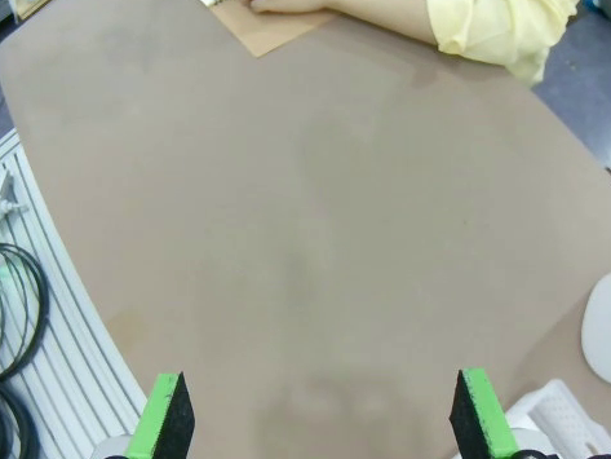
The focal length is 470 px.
From where this photo was taken, how far away is the spot at (x=252, y=111)?
A: 85.4 cm
B: 37.1 cm
C: 56.3 cm
D: 129.6 cm
C
How far away does the spot at (x=421, y=159) sit from the point where this was shot?
A: 103.2 cm
B: 52.6 cm
C: 26.8 cm
B
Camera distance of the spot at (x=280, y=75)?
A: 24.9 cm
B: 58.0 cm
C: 38.0 cm
D: 88.4 cm
B
